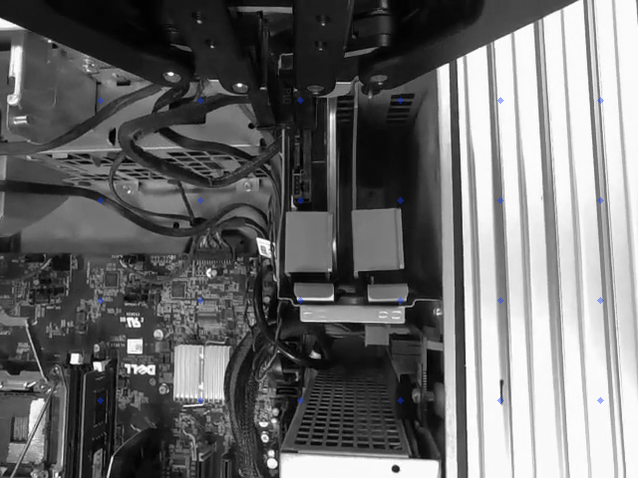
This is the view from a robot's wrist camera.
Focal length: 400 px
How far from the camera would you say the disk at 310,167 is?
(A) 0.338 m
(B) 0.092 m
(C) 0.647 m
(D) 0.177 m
D
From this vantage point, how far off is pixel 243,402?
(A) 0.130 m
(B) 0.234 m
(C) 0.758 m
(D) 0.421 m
B
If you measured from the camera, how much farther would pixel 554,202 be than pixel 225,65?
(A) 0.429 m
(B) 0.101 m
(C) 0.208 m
C
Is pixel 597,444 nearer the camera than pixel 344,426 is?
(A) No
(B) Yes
A
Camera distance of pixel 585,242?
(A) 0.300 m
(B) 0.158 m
A
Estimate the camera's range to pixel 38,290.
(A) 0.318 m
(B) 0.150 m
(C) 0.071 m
A
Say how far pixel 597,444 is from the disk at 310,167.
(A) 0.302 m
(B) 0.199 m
A
